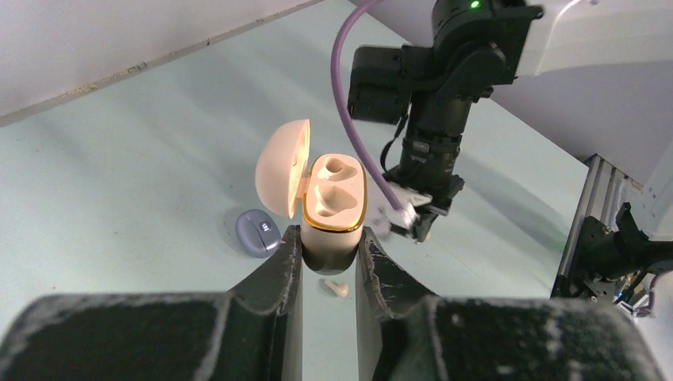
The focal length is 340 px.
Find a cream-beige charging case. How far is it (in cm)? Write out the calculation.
Position in the image: (330, 190)
Opposite edges: (274, 132), (356, 245)
Apparent span = √((356 − 274)² + (245 − 132)²) = 140 px
Physical span ≈ 4.9 cm
Depth = focal length × physical span / apparent span = 340 × 4.9 / 140 = 11.9 cm
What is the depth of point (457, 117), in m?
0.32
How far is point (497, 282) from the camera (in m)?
0.50
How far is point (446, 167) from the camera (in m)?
0.35
